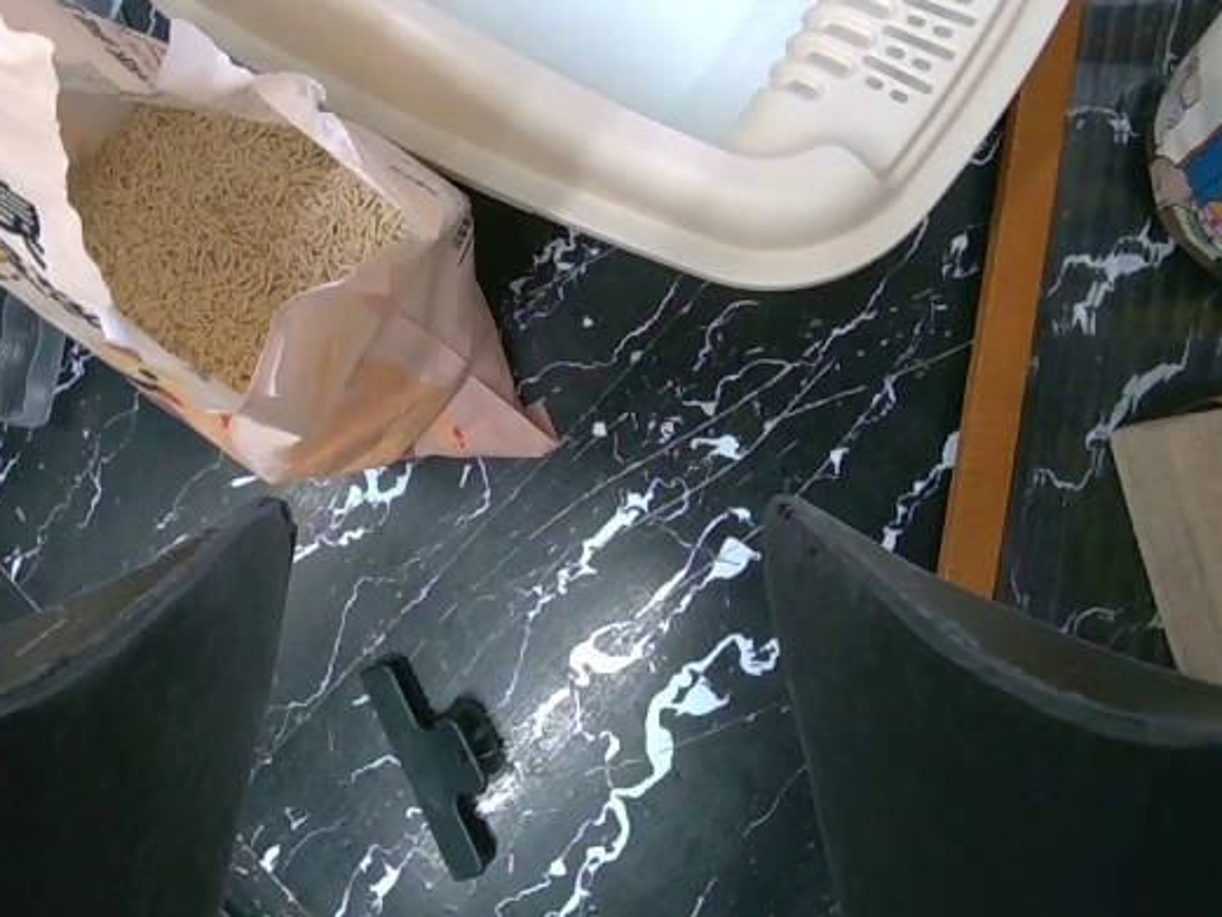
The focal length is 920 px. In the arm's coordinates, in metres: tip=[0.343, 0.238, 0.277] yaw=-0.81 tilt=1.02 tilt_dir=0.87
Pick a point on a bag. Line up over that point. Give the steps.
Bag: at (3, 83)
Spot straight below the gripper: (646, 526)
Offset right in the picture ≈ -0.117 m
Offset up in the picture ≈ 0.095 m
Picture right, in the arm's axes = (cos(yaw), sin(yaw)) = (cos(-0.81), sin(-0.81)) = (0.689, -0.724)
Picture up, in the arm's axes = (-sin(yaw), cos(yaw)) = (0.724, 0.689)
Move = offset right * picture right + offset up * picture up = -0.117 * (0.689, -0.724) + 0.095 * (0.724, 0.689) = (-0.012, 0.150) m
Goal = tip + move = (0.343, 0.238) + (-0.012, 0.150) = (0.331, 0.388) m
Distance to move = sqrt((-0.012)^2 + 0.150^2) = 0.150 m
Lined up before the move (within 0.02 m)? 0.150 >= 0.02, so no
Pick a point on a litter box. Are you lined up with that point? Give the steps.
Litter box: at (728, 52)
Spot straight below the gripper: (646, 526)
Offset right in the picture ≈ 0.044 m
Offset up in the picture ≈ 0.210 m
Picture right, in the arm's axes = (cos(yaw), sin(yaw)) = (cos(-0.81), sin(-0.81)) = (0.689, -0.724)
Picture up, in the arm's axes = (-sin(yaw), cos(yaw)) = (0.724, 0.689)
Move = offset right * picture right + offset up * picture up = 0.044 * (0.689, -0.724) + 0.210 * (0.724, 0.689) = (0.182, 0.113) m
Goal = tip + move = (0.343, 0.238) + (0.182, 0.113) = (0.525, 0.351) m
Distance to move = sqrt(0.182^2 + 0.113^2) = 0.214 m
Lined up (within 0.02 m)? 0.214 >= 0.02, so no
